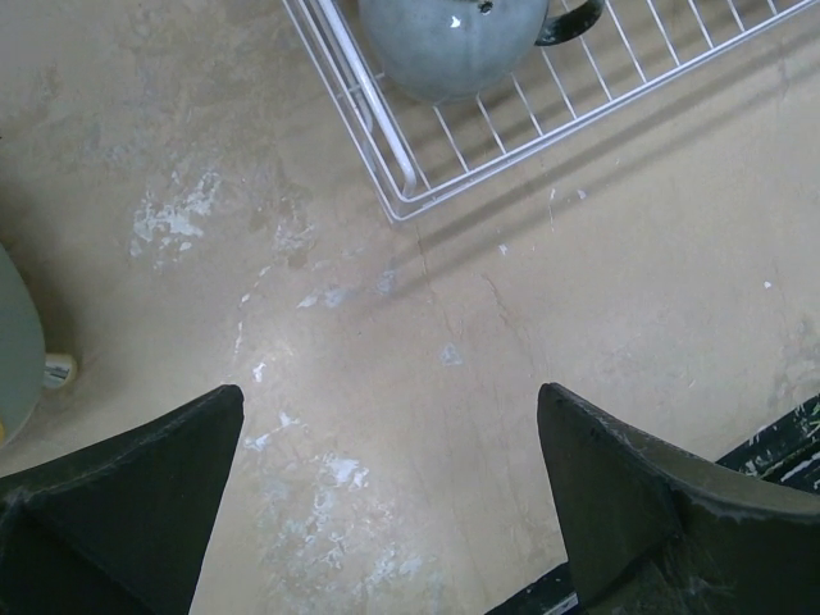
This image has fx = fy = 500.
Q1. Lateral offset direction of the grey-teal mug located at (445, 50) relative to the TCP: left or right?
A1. right

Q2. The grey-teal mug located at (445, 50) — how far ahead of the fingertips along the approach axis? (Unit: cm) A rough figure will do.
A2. 17

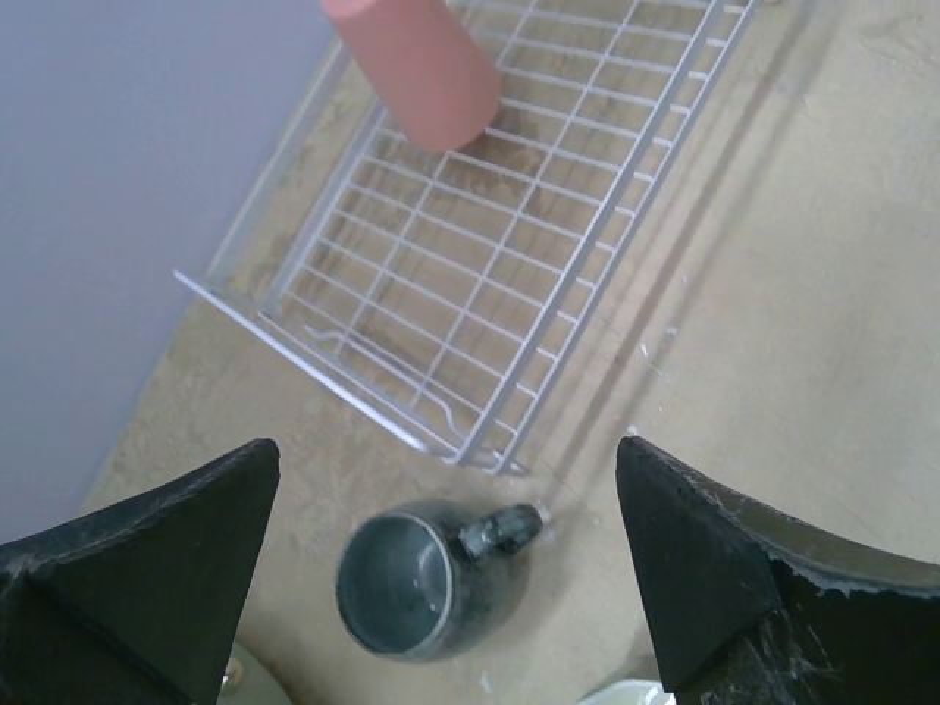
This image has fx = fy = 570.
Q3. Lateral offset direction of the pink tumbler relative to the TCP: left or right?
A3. left

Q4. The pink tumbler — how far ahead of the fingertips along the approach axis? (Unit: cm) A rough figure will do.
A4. 32

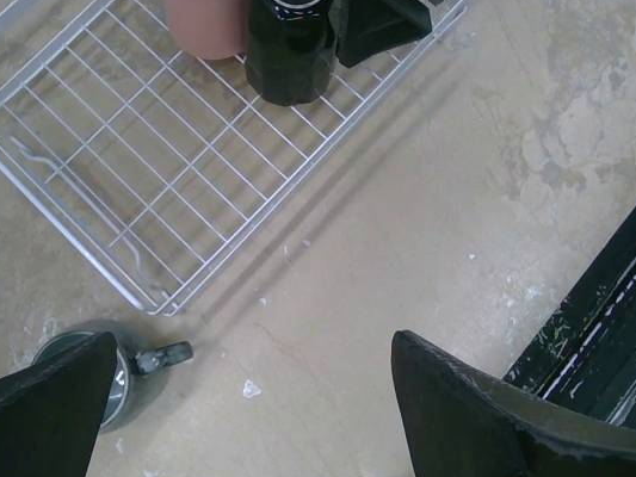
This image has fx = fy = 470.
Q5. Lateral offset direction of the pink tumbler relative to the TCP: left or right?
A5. left

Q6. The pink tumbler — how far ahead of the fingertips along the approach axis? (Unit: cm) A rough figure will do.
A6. 32

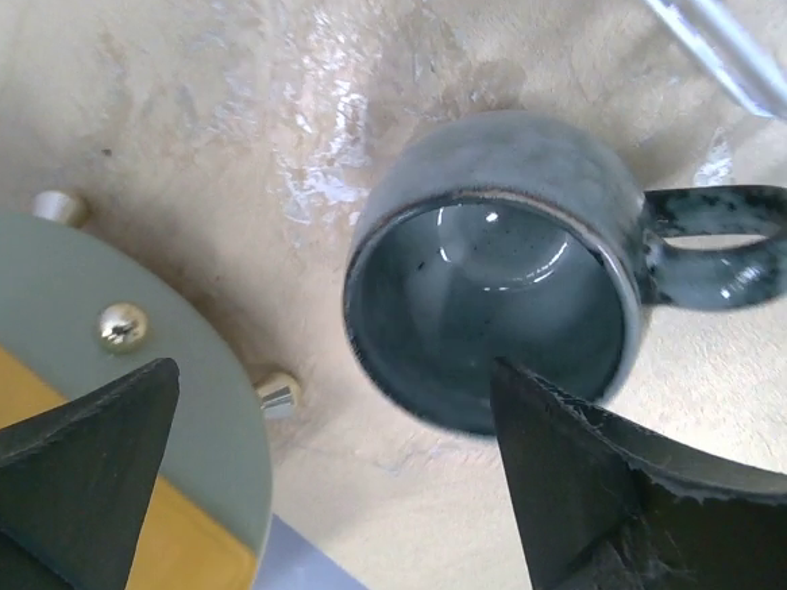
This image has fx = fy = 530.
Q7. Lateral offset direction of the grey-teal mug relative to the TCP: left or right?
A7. right

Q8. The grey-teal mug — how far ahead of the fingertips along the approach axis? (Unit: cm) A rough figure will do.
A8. 7

